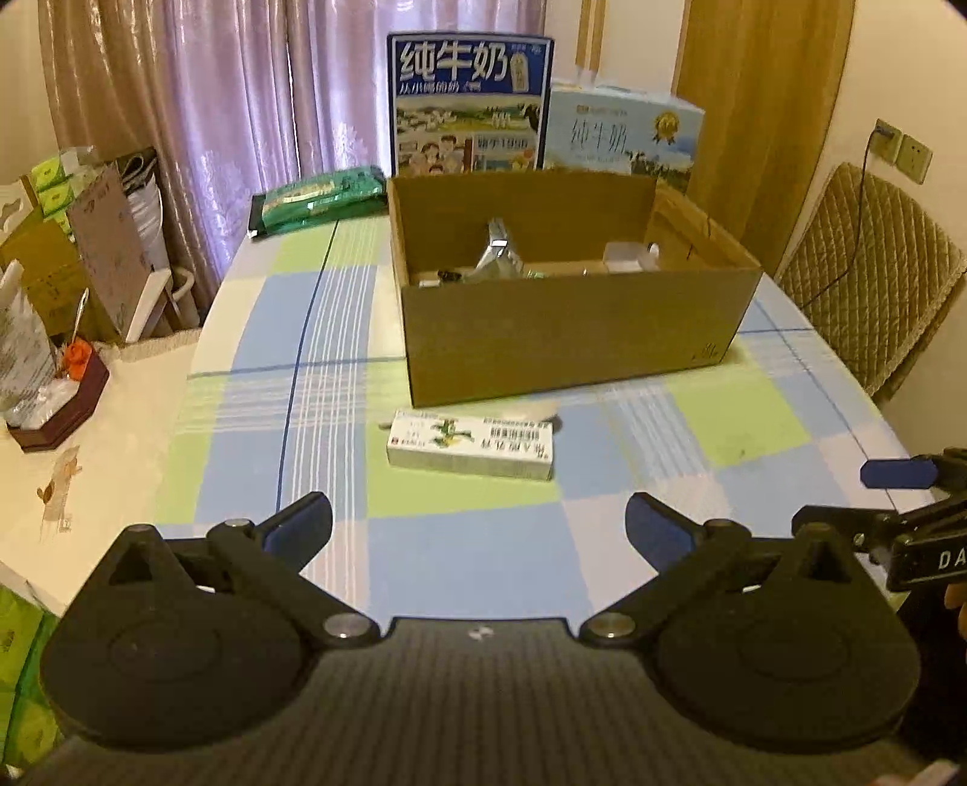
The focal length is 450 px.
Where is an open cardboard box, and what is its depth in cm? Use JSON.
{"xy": [575, 338], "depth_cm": 36.8}
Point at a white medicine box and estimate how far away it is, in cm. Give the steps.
Pixel: (470, 444)
Endpoints: (388, 438), (553, 451)
Apparent size = sqrt((553 - 388)**2 + (451 - 438)**2) = 166 px
Physical size ~ 12.5 cm
Distance from the camera = focal length * physical size / apparent size = 450 * 12.5 / 166 = 33.9 cm
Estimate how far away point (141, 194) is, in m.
1.013
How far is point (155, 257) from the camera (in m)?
1.210
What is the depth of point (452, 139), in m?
0.573
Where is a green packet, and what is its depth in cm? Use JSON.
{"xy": [318, 197], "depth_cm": 58.5}
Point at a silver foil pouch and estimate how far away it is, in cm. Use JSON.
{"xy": [498, 254], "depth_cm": 41.7}
